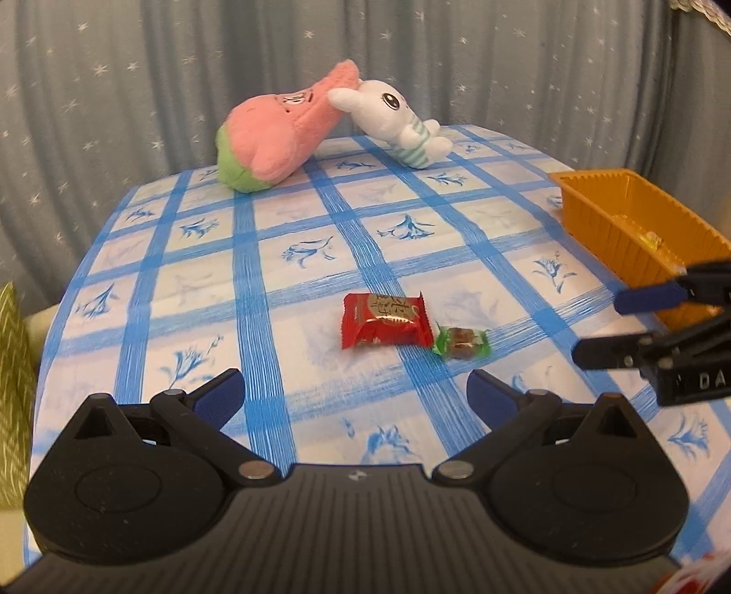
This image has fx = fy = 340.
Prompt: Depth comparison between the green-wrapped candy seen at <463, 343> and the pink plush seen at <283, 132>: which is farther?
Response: pink plush

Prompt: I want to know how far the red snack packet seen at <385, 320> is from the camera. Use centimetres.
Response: 24

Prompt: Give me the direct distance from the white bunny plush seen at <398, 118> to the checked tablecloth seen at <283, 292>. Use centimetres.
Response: 29

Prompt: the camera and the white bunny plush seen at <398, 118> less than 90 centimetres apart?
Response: yep

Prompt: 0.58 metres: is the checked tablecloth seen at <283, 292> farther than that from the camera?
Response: nope

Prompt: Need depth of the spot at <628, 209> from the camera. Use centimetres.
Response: 38

